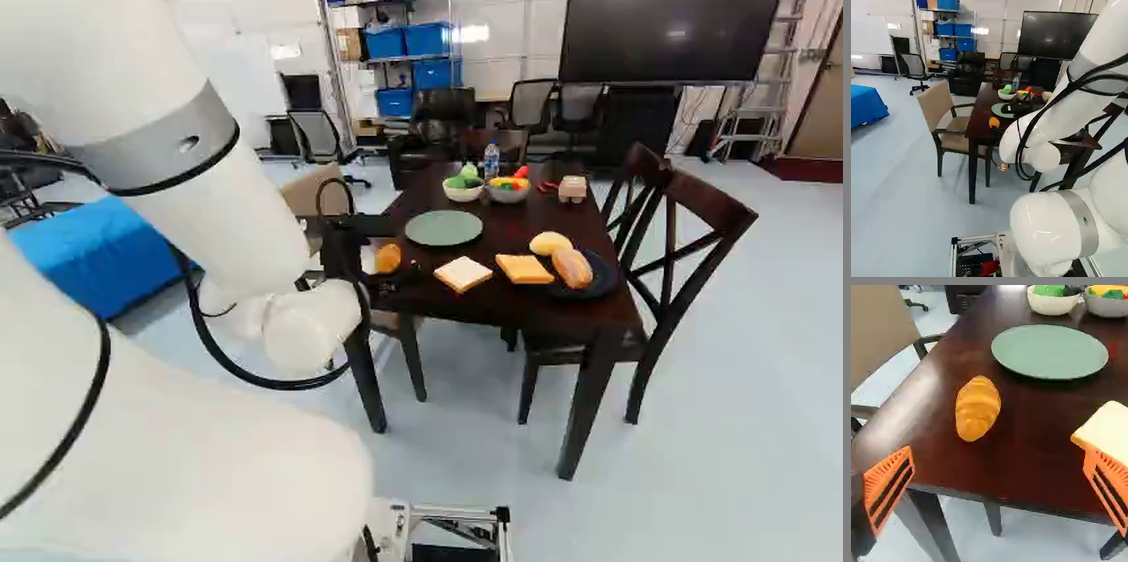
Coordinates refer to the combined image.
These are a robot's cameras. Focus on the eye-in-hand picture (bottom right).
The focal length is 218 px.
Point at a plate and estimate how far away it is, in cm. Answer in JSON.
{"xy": [1050, 352], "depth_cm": 49.0}
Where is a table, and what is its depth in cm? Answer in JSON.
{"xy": [1036, 428], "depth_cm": 32.4}
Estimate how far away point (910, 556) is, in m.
0.823
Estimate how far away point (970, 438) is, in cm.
29.6
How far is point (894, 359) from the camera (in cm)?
197.8
